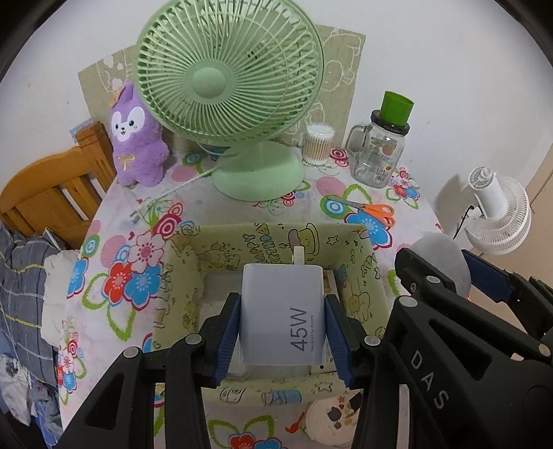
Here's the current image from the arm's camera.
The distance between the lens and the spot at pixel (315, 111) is 16 in.
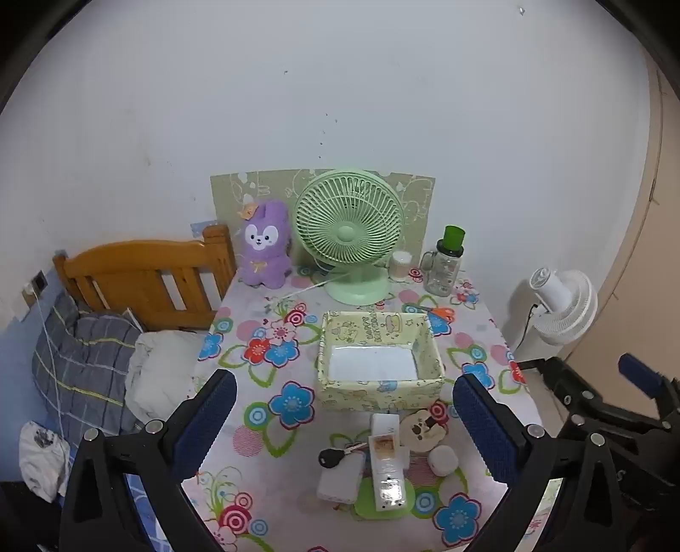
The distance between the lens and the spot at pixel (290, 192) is 25 in.
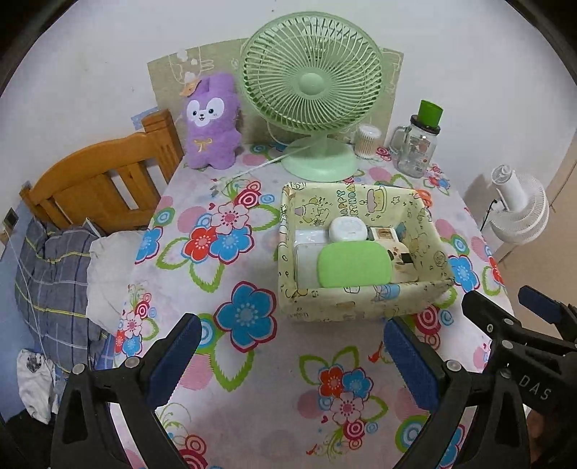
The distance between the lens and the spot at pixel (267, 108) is 12 in.
